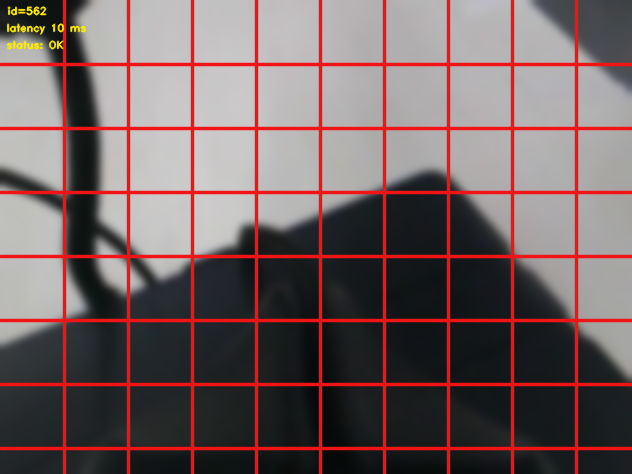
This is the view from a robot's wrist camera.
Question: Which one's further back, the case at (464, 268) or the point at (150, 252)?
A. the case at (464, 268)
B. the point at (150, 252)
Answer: B. the point at (150, 252)

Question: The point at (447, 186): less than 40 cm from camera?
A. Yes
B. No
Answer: A. Yes

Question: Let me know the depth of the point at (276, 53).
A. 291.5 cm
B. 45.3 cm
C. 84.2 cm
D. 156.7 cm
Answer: B. 45.3 cm

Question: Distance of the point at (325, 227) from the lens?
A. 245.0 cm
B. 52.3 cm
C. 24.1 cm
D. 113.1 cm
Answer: C. 24.1 cm

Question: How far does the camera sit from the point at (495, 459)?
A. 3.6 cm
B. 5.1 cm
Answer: B. 5.1 cm

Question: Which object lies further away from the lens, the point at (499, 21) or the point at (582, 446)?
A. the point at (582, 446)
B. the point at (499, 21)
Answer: B. the point at (499, 21)

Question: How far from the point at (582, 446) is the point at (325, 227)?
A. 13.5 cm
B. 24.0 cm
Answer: A. 13.5 cm

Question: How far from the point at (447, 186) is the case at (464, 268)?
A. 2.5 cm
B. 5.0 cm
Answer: B. 5.0 cm

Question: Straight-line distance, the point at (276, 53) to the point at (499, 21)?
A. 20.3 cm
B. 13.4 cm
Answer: A. 20.3 cm

